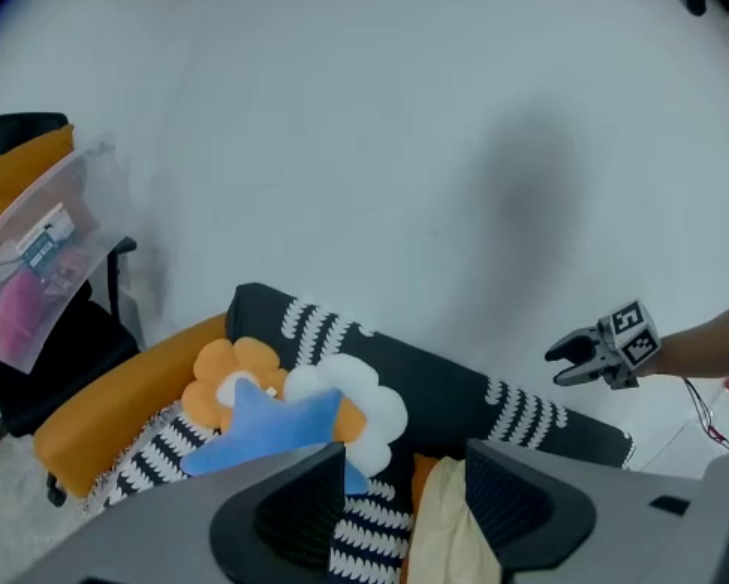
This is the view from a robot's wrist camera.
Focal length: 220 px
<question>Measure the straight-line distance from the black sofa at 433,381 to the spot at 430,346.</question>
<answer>9.7 centimetres</answer>
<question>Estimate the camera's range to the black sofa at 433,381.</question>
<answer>55.0 centimetres</answer>
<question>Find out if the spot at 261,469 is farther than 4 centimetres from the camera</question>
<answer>yes</answer>
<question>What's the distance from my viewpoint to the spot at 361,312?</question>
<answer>63.4 centimetres</answer>
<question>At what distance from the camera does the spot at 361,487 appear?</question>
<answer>37.0 centimetres</answer>
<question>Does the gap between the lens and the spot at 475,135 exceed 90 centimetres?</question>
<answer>no</answer>
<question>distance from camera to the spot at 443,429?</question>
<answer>52.9 centimetres</answer>
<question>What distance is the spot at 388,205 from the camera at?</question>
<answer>55.0 centimetres</answer>
